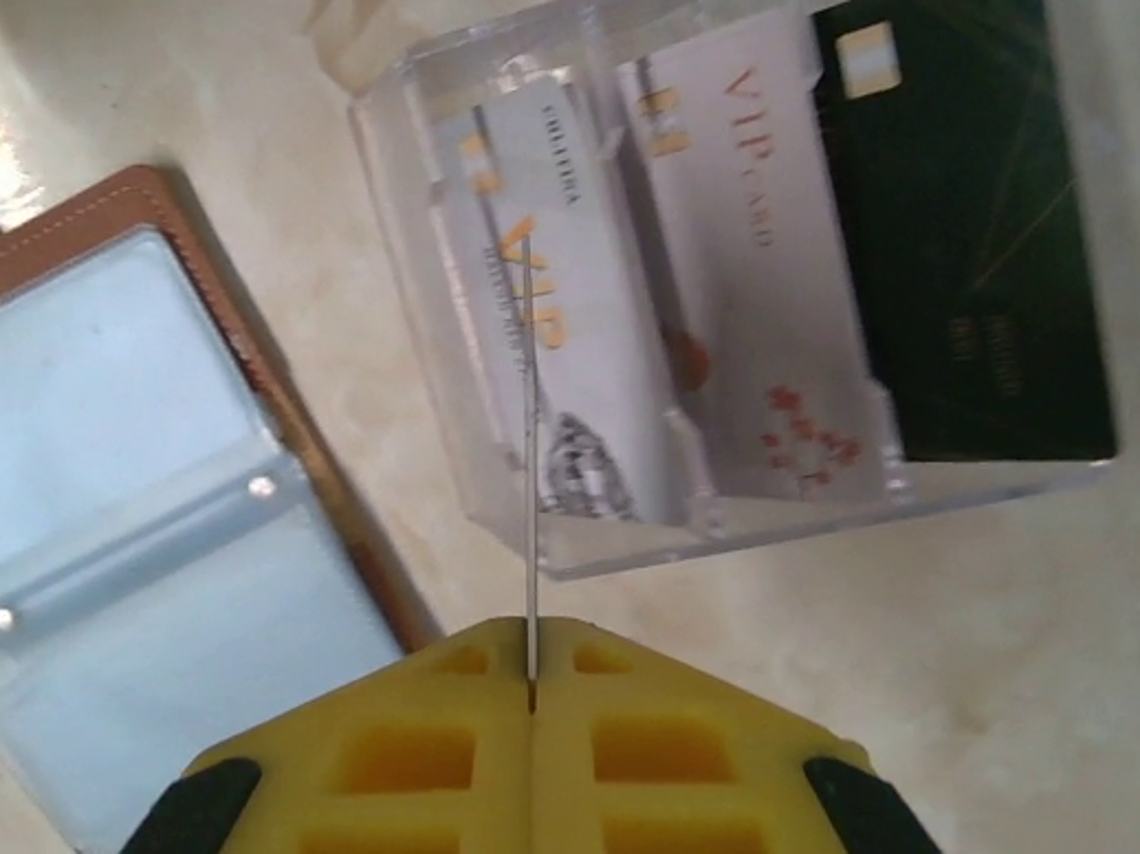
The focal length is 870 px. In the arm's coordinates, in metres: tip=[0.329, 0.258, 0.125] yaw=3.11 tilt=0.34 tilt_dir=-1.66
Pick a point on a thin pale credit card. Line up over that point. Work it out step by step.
Thin pale credit card: pixel (582, 384)
Where the gripper would land: (524, 452)
Error right in the image: about 0.011 m
Error up in the image: about 0.017 m
Image right, in the arm's axes = (cos(yaw), sin(yaw)) = (cos(3.11), sin(3.11)) = (-1.000, 0.032)
Image up, in the arm's axes = (-sin(yaw), cos(yaw)) = (-0.032, -1.000)
Move = error right * image right + error up * image up = 0.011 * (-1.000, 0.032) + 0.017 * (-0.032, -1.000) = (-0.012, -0.017) m
Goal = tip + move = (0.329, 0.258) + (-0.012, -0.017) = (0.317, 0.241) m
Distance to move = sqrt((-0.012)^2 + (-0.017)^2) = 0.021 m
Lined up to begin with (within 0.02 m)? 0.021 >= 0.02, so no
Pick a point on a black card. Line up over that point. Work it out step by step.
Black card: pixel (958, 216)
Where the gripper would land: (524, 452)
Error right in the image: about 0.073 m
Error up in the image: about 0.049 m
Image right, in the arm's axes = (cos(yaw), sin(yaw)) = (cos(3.11), sin(3.11)) = (-1.000, 0.032)
Image up, in the arm's axes = (-sin(yaw), cos(yaw)) = (-0.032, -1.000)
Move = error right * image right + error up * image up = 0.073 * (-1.000, 0.032) + 0.049 * (-0.032, -1.000) = (-0.075, -0.047) m
Goal = tip + move = (0.329, 0.258) + (-0.075, -0.047) = (0.254, 0.211) m
Distance to move = sqrt((-0.075)^2 + (-0.047)^2) = 0.089 m
Lined up to begin with (within 0.02 m)? 0.089 >= 0.02, so no
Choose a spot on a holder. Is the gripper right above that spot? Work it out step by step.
Holder: pixel (69, 463)
Where the gripper would land: (524, 452)
Error right in the image: about -0.104 m
Error up in the image: about -0.004 m
Image right, in the arm's axes = (cos(yaw), sin(yaw)) = (cos(3.11), sin(3.11)) = (-1.000, 0.032)
Image up, in the arm's axes = (-sin(yaw), cos(yaw)) = (-0.032, -1.000)
Move = error right * image right + error up * image up = -0.104 * (-1.000, 0.032) + (-0.004) * (-0.032, -1.000) = (0.104, 0.001) m
Goal = tip + move = (0.329, 0.258) + (0.104, 0.001) = (0.433, 0.259) m
Distance to move = sqrt(0.104^2 + 0.001^2) = 0.104 m
Lined up (within 0.02 m)? 0.104 >= 0.02, so no
